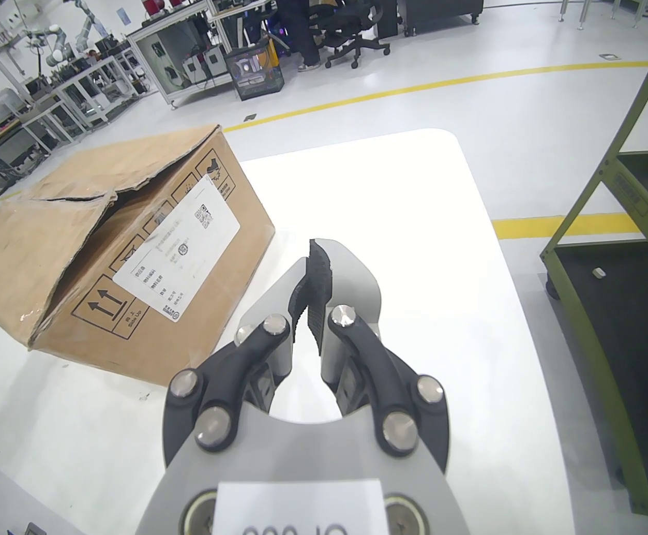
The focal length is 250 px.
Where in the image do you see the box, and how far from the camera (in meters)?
(120, 239), 0.171 meters

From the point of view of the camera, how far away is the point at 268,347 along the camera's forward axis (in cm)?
7.8

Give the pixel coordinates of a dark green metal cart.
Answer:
(601,285)

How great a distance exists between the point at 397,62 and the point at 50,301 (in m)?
2.878

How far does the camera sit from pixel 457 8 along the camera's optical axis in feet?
7.424

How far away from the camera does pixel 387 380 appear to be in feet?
0.226

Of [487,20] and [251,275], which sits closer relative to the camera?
[251,275]

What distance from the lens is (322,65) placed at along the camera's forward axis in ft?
8.253

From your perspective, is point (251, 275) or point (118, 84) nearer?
point (251, 275)

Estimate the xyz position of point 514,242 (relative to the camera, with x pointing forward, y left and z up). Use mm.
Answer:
(942, -723, 94)

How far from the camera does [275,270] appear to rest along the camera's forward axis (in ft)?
1.068

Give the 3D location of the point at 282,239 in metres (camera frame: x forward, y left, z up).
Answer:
(0.356, 0.064, 0.040)

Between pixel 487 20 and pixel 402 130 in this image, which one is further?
pixel 487 20

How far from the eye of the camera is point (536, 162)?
114.4cm

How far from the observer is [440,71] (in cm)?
187.2

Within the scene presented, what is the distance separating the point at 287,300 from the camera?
99mm

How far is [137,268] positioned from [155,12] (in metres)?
4.062

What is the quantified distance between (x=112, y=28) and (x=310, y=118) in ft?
16.000

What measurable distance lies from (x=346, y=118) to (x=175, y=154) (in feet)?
6.119
